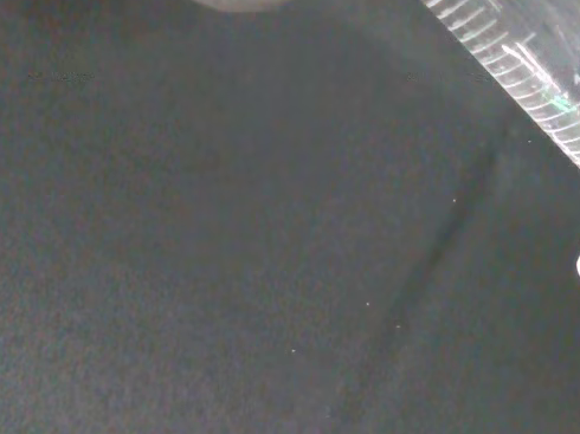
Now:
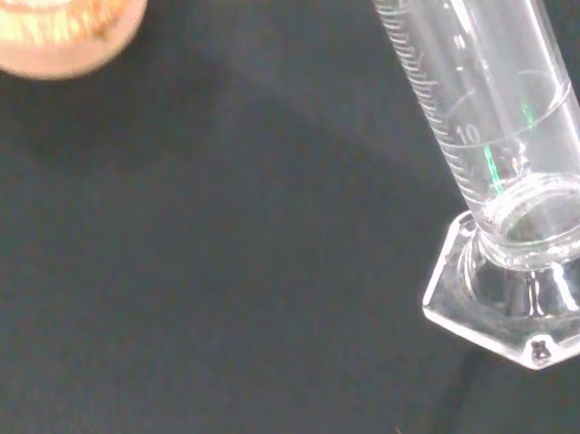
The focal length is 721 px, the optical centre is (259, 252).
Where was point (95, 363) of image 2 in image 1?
[89, 237]
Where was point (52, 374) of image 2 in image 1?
[47, 246]
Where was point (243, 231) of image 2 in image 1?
[238, 112]
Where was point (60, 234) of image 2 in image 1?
[53, 105]
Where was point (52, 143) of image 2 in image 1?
[44, 5]
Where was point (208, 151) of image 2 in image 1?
[207, 25]
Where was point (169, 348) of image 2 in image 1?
[162, 225]
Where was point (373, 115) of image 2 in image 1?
out of view
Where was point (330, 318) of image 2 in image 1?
[316, 203]
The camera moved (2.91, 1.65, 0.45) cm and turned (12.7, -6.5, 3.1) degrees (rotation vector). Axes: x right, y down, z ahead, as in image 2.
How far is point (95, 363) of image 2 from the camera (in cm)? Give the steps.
In image 1: (89, 237)
Lens distortion: small
Without the rotation = (89, 237) rotated by (-12.7, 6.5, -3.1) degrees = (175, 405)
Parallax in x = 175 - 95 = 80 px
Pixels from centre = 175 - 259 = -84 px
Depth = (focal length * move right - pixels from centre * move ahead) / parallax = (721 * 2.91 - (-84) * 0.45) / 80 = (2098.11 - (-37.8)) / 80 = 2135.91 / 80 = 26.7 cm
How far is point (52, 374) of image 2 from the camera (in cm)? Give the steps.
In image 1: (47, 246)
Lens distortion: small
Without the rotation = (47, 246) rotated by (-12.7, 6.5, -3.1) degrees = (134, 416)
Parallax in x = 134 - 52 = 82 px
Pixels from centre = 134 - 259 = -125 px
Depth = (focal length * move right - pixels from centre * move ahead) / parallax = (721 * 2.91 - (-125) * 0.45) / 82 = (2098.11 - (-56.25)) / 82 = 2154.36 / 82 = 26.3 cm
